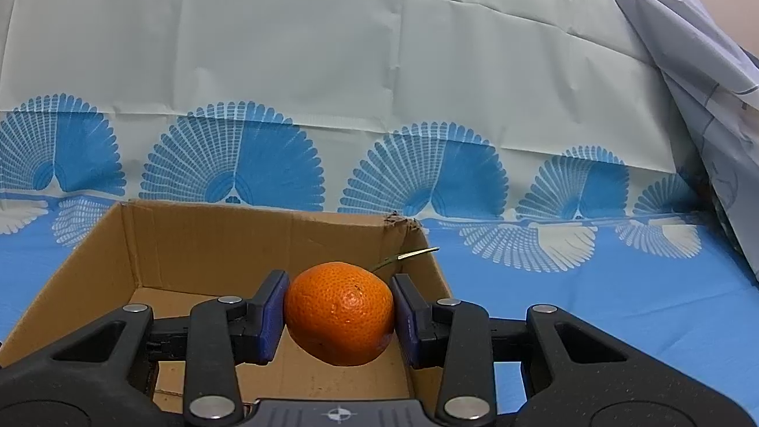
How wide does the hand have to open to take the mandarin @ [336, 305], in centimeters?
3.0 cm.

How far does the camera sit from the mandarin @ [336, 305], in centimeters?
10.9 cm.

